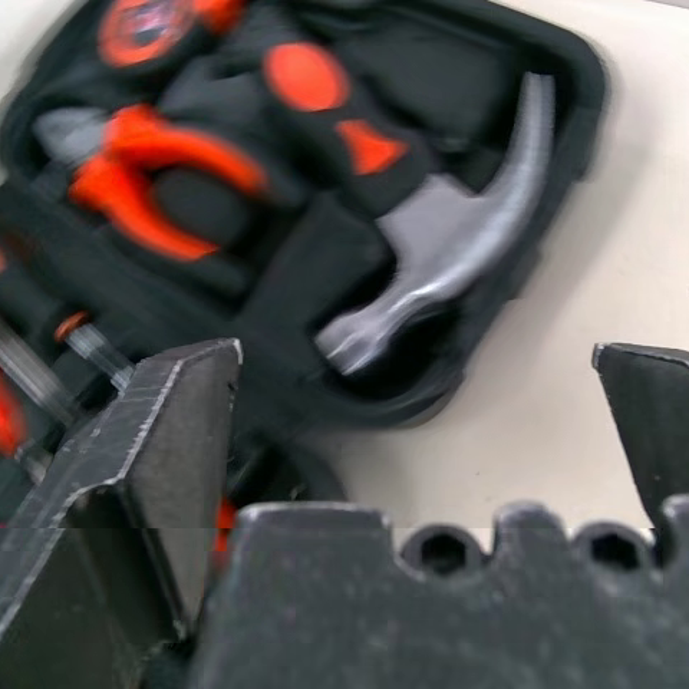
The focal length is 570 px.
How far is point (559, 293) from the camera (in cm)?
17.5
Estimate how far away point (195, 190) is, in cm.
19.7
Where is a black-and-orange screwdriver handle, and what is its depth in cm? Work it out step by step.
Pixel: (376, 158)
Endpoints: (309, 151), (367, 94)
Size in pixels = sqrt((367 - 309)^2 + (151 - 94)^2) = 81 px
True size ≈ 2.7 cm
Distance from the camera = focal length * true size / size in pixels = 570 * 2.7 / 81 = 19.0 cm
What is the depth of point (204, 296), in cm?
19.0
